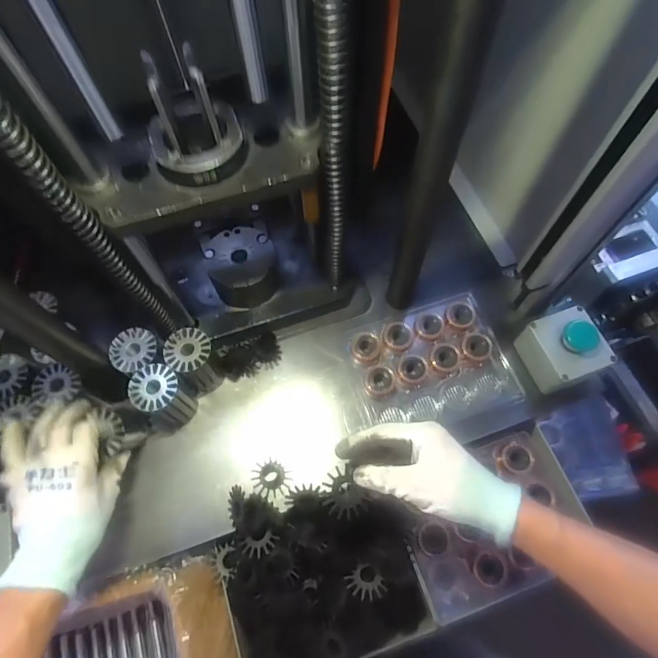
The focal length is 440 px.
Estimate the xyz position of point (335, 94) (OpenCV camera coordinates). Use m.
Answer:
(0.005, -0.179, 0.335)

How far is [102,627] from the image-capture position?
1.738 feet

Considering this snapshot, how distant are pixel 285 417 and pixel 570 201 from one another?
38.7 centimetres

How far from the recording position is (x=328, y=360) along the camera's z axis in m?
0.578

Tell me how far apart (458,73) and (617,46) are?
19.2cm

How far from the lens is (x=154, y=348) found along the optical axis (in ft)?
1.660

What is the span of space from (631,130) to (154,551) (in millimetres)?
593

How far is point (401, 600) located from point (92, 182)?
1.709 ft

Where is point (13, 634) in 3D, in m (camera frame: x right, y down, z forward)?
(-0.236, 0.228, 0.328)

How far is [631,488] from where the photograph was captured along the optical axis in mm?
775

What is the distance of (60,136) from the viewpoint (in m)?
0.332

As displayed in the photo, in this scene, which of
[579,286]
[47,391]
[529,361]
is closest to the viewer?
[47,391]

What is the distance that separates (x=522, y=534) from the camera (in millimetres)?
354

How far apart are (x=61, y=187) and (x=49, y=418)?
0.784ft

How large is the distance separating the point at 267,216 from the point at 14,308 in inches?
13.39

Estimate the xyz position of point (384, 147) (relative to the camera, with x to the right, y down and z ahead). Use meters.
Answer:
(0.071, -0.233, 0.564)

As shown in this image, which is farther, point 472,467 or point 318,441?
point 318,441

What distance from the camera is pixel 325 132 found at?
0.367 metres

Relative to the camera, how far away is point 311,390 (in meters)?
0.563

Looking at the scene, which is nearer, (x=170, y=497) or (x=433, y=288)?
(x=170, y=497)

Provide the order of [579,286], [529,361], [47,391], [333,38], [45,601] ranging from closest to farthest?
[333,38]
[45,601]
[47,391]
[529,361]
[579,286]

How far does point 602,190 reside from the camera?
1.217 ft

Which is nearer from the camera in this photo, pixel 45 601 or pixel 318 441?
pixel 45 601
